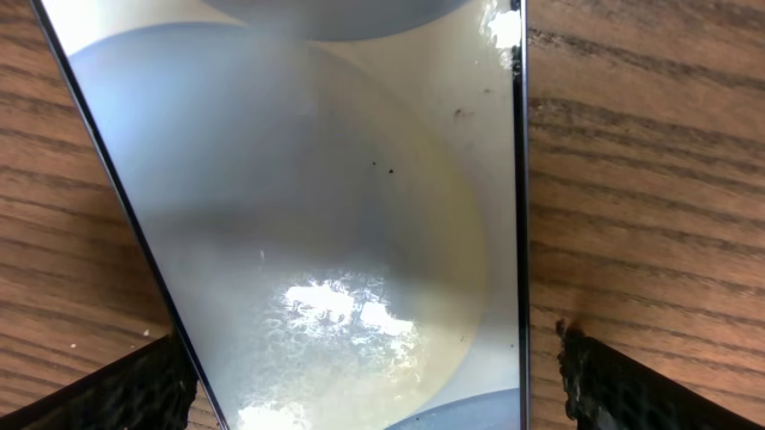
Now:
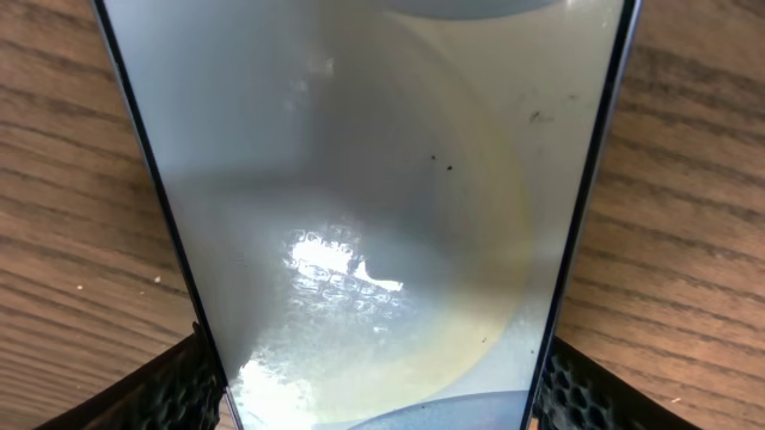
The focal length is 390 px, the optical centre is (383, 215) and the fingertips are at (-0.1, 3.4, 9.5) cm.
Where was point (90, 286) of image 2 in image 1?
[83, 343]
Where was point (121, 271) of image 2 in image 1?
[112, 327]
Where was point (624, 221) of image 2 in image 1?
[570, 249]
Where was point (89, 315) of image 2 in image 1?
[82, 373]
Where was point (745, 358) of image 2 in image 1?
[711, 374]
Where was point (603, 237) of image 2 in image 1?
[554, 266]
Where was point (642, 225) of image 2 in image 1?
[587, 252]
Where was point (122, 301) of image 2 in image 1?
[113, 357]
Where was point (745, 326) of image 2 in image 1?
[703, 341]
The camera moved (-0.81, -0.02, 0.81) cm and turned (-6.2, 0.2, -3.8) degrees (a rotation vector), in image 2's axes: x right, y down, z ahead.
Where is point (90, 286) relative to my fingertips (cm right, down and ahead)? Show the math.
Same point in image 1: (83, 343)
Lens distortion: small
With the camera's turn undone = (83, 343) rotated by (6.2, -0.2, 3.8) degrees = (82, 279)
Parallax in x = 82 − 90 = -8 px, too small to triangulate
Estimated depth ≈ 9.1 cm
Right of the camera = (x − centre x) × depth / focal length = (90 − 383) × 9.1 / 390 = -6.8 cm
Down from the camera = (y − centre y) × depth / focal length = (286 − 215) × 9.1 / 390 = 1.7 cm
From the fingertips = (right, down, depth) − fingertips = (-6.8, 1.7, 9.1) − (-0.1, 3.4, 9.5) = (-6.7, -1.7, -0.4) cm
Between the fingers? no
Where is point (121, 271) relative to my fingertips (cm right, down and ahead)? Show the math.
Same point in image 1: (112, 327)
Lens distortion: small, but there's too little parallax to triangulate reliably
Estimated depth ≈ 8.8 cm
Right of the camera = (x − centre x) × depth / focal length = (121 − 383) × 8.8 / 390 = -5.9 cm
Down from the camera = (y − centre y) × depth / focal length = (271 − 215) × 8.8 / 390 = 1.3 cm
From the fingertips = (right, down, depth) − fingertips = (-5.9, 1.3, 8.8) − (-0.1, 3.4, 9.5) = (-5.8, -2.1, -0.7) cm
Between the fingers? no
